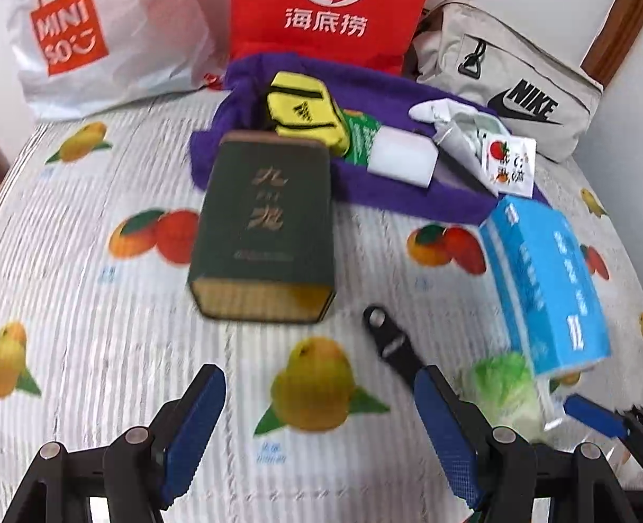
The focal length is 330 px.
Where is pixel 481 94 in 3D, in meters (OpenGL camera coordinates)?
(0.225, 0.241, -0.376)

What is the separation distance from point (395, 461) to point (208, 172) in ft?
0.825

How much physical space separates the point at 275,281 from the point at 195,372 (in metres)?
0.086

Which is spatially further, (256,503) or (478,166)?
(478,166)

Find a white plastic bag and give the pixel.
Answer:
(109, 18)

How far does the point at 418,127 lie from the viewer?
363mm

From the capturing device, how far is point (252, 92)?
28.9cm

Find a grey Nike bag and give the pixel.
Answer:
(511,77)

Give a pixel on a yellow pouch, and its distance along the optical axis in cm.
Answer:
(305, 111), 29.4 cm

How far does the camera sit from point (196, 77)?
12.75 inches

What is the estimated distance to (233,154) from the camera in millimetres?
202

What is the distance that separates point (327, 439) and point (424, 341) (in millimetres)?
100

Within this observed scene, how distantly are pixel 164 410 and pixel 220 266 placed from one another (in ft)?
0.294

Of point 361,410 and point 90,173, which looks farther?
point 90,173

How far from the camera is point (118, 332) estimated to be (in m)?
0.187

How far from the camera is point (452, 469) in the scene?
0.236 feet

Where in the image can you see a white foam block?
(402, 156)

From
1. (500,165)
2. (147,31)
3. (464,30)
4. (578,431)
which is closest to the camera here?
(578,431)

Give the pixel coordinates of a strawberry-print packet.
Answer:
(508, 164)

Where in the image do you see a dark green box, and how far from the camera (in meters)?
[268,230], 0.175 meters

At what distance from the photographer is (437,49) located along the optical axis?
0.371 meters

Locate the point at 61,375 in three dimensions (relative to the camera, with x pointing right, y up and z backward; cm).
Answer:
(-18.1, -7.5, -16.1)

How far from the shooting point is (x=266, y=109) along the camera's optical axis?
10.92 inches
